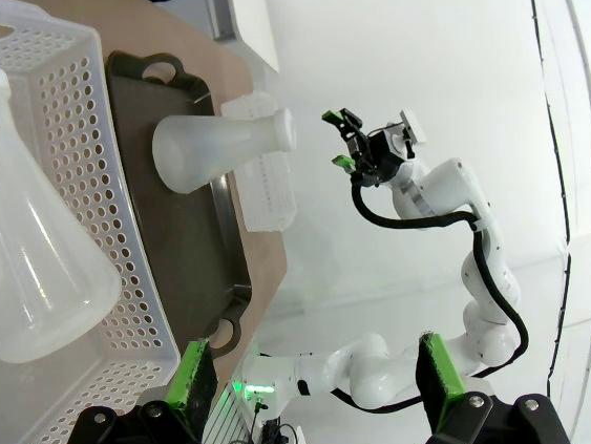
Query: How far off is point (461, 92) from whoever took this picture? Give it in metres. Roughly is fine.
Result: 1.5
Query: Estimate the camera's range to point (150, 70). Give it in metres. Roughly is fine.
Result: 0.5
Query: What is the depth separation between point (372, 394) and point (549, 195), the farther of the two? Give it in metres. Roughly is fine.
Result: 0.7
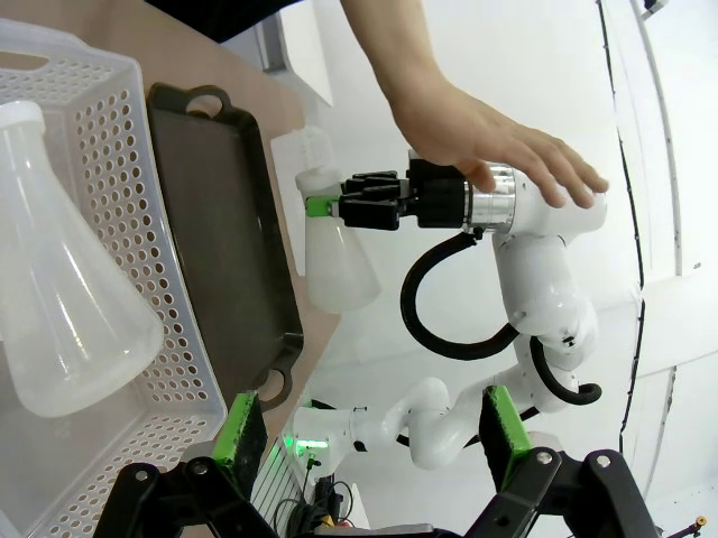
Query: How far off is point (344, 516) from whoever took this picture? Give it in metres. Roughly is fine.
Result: 1.2
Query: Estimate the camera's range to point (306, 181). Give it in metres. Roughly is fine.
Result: 0.4
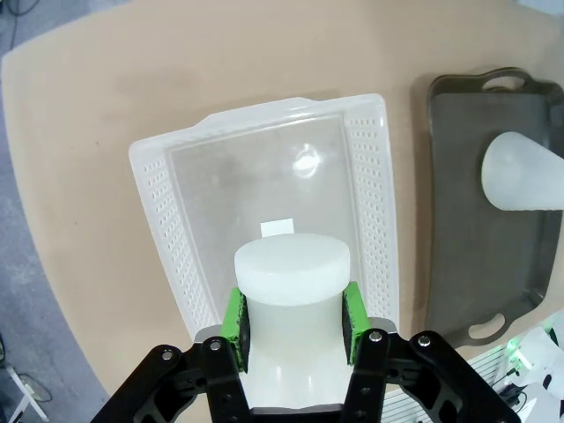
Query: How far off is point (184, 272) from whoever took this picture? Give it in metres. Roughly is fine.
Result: 0.3
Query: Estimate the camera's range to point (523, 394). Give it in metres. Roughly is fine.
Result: 0.9
